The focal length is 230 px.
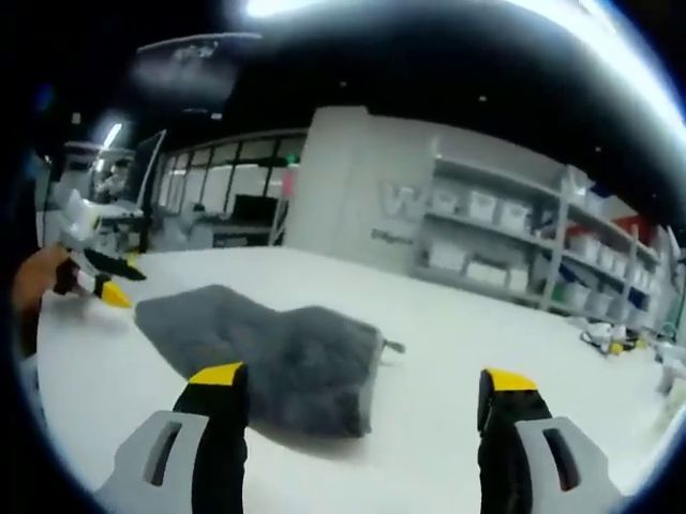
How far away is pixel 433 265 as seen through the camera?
2293 millimetres

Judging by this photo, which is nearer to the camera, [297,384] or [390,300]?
[297,384]

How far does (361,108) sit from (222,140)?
10.654 feet

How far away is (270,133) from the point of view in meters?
3.40

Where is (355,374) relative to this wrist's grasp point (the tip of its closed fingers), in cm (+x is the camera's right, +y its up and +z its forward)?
(-1.3, -4.5, 6.9)

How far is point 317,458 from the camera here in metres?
0.13

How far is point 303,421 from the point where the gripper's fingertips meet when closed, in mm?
84

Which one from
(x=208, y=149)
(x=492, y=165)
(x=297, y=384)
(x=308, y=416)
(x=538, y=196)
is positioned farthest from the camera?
(x=208, y=149)

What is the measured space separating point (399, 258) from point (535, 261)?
5.897 feet

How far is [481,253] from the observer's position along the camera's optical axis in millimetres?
2445

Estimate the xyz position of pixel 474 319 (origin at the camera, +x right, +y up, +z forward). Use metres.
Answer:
(0.336, -0.153, 0.583)

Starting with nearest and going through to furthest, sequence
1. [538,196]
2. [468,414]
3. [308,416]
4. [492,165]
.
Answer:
[308,416]
[468,414]
[538,196]
[492,165]

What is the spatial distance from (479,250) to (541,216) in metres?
1.02

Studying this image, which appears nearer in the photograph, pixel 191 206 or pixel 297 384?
pixel 297 384

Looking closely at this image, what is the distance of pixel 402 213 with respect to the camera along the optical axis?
2.66 metres

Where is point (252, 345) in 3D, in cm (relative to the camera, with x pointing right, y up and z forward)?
(-11.2, -8.4, 21.5)

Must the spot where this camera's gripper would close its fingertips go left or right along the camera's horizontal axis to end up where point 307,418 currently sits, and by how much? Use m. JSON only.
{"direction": "left", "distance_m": 0.050}

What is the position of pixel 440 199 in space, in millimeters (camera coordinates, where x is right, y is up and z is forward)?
(818, 666, 2095)

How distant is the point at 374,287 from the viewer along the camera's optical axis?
744 mm

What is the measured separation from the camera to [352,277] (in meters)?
0.82

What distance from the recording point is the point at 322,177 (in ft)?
8.98

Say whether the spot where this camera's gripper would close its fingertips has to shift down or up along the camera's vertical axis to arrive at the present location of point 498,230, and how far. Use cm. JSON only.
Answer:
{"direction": "up", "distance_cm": 38.9}

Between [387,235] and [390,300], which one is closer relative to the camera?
[390,300]

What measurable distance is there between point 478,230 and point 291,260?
7.637 ft

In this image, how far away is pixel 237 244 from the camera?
7.551 feet

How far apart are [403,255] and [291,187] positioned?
165.8 cm

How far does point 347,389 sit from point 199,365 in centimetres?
14.4
